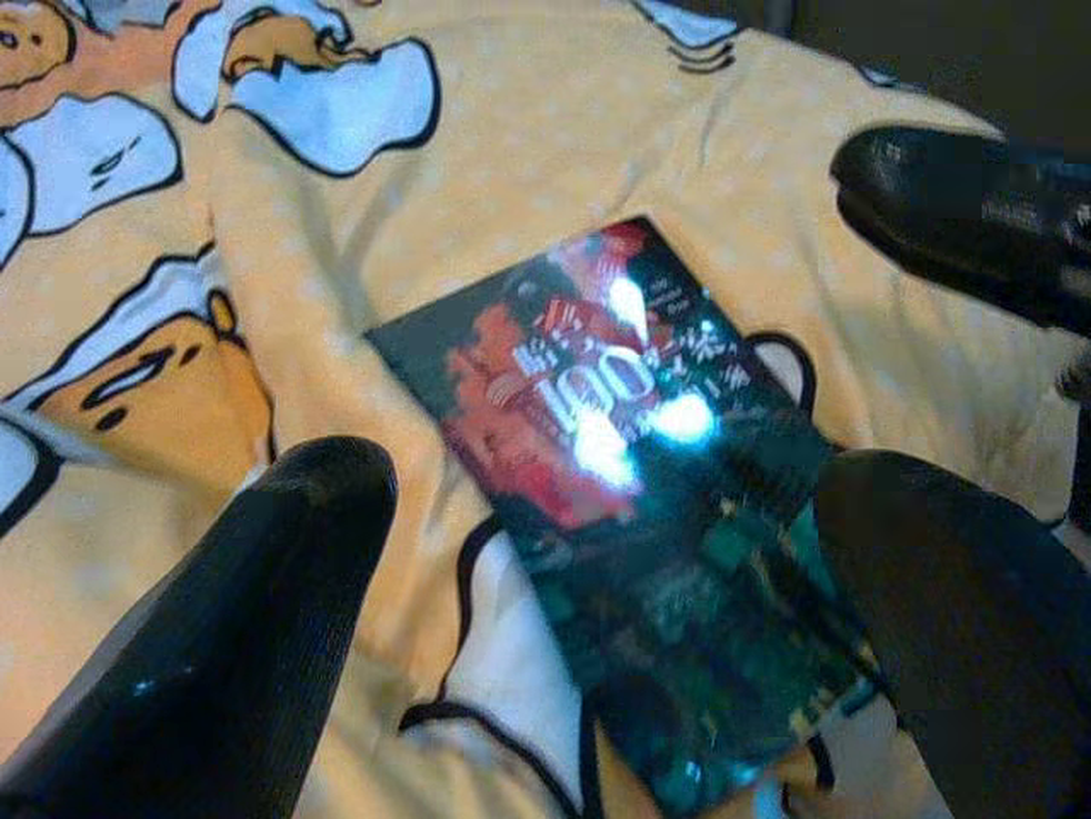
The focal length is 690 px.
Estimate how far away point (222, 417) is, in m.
0.263
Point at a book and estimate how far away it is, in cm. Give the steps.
Location: (645, 461)
Endpoints: (523, 262), (805, 738)
Size in pixels = √((805 - 523)² + (738 - 262)²) = 553 px
Physical size ≈ 20.3 cm
Depth = focal length · physical size / size in pixels = 690 · 20.3 / 553 = 25.3 cm
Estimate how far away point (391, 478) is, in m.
0.100
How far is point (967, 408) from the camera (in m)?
0.294
